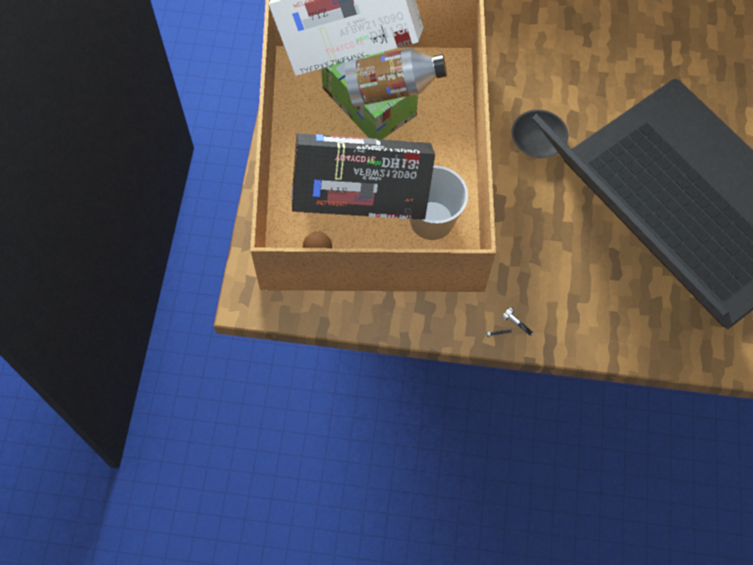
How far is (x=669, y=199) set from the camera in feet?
4.504

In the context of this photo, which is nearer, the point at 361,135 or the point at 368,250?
the point at 368,250

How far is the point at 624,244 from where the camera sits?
4.457 ft

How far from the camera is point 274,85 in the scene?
1.455 m

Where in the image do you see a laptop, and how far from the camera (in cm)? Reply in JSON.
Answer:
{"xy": [678, 192], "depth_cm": 137.7}

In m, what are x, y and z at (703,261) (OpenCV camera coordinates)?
(0.439, -0.028, 1.336)

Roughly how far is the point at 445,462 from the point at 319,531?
0.310 m

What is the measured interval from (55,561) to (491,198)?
1.354 m

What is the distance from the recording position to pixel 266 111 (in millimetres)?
1354

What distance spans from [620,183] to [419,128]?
0.963 feet

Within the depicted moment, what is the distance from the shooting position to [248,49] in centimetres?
261.7

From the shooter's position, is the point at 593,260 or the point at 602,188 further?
the point at 593,260

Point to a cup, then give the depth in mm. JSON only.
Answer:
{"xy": [441, 204], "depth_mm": 1372}

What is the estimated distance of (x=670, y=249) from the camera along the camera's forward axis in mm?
1343

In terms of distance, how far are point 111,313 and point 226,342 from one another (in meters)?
0.367

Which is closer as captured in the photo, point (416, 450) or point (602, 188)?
point (602, 188)

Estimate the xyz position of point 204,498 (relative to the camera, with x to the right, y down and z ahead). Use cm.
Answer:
(-36.9, 46.4, 213.6)

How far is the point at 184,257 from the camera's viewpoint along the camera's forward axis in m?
2.369

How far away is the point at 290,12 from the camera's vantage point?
1.307 metres
